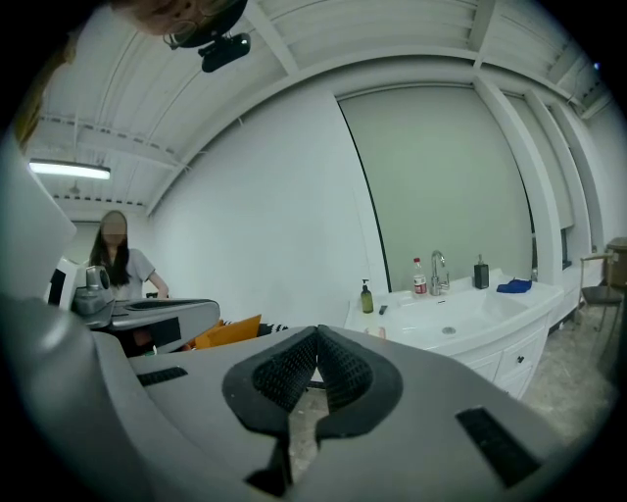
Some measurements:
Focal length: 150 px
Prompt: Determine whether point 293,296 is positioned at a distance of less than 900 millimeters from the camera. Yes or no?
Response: no

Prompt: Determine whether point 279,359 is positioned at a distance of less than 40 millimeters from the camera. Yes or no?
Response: no

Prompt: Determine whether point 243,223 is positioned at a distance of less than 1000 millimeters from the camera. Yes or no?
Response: no

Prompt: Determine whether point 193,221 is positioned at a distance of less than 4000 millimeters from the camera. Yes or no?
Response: yes

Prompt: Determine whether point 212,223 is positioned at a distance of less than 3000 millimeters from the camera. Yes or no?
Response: yes

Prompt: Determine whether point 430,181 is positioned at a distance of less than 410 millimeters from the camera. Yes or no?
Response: no

